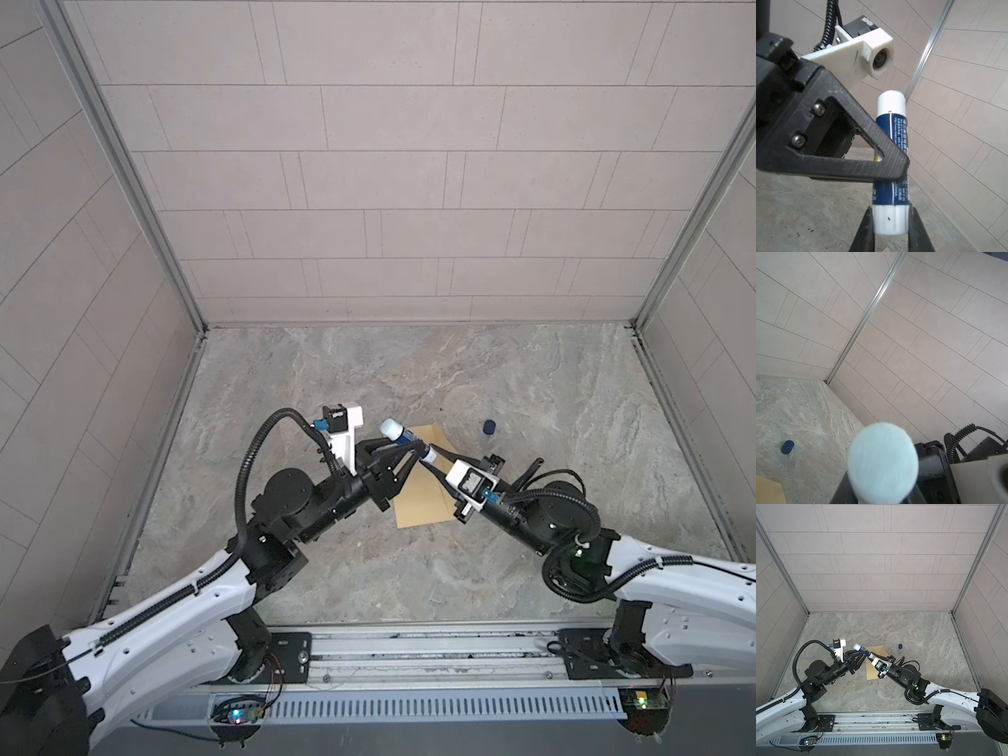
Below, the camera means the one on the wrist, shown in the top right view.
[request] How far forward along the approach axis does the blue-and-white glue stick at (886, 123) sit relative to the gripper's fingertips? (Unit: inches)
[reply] It's 1.3 in.
